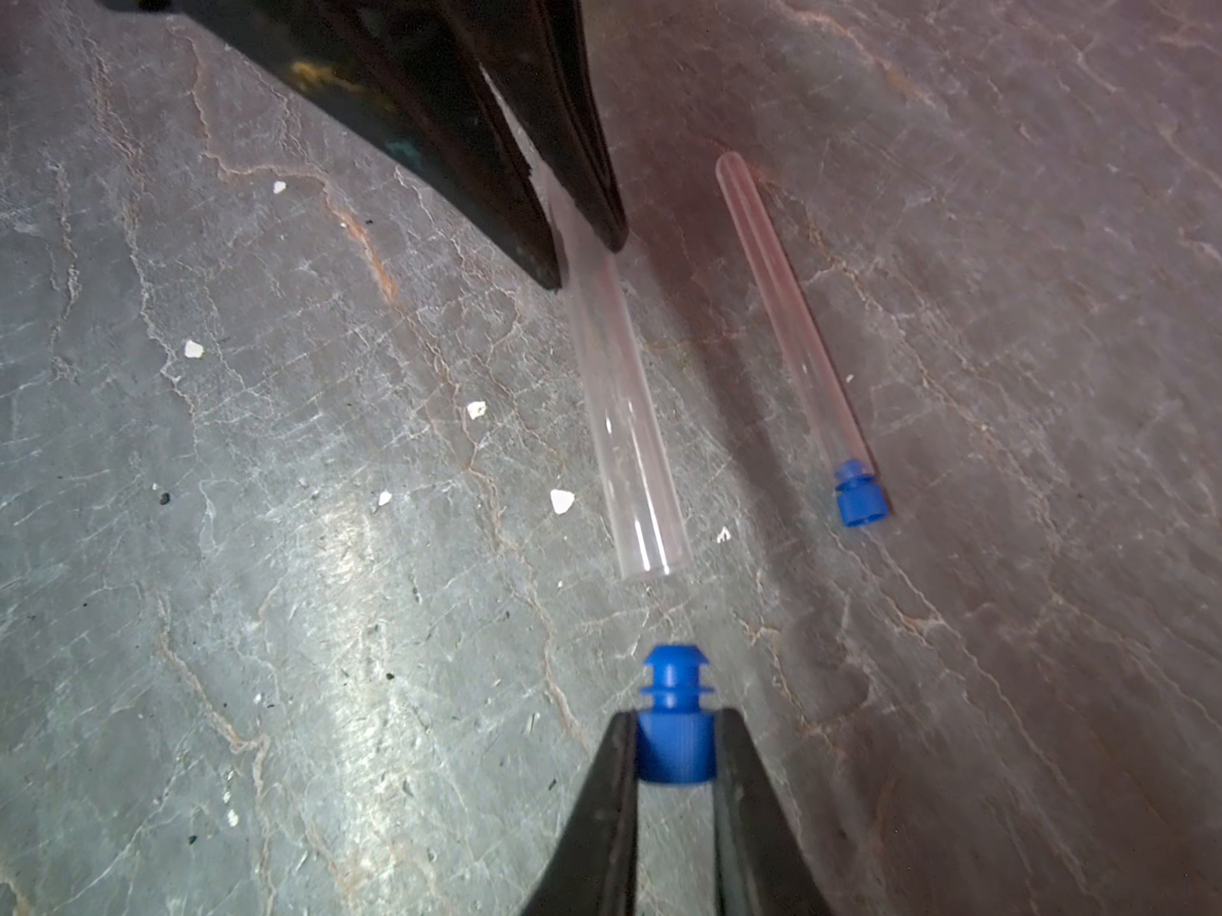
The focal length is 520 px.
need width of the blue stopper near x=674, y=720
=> 0.012 meters.
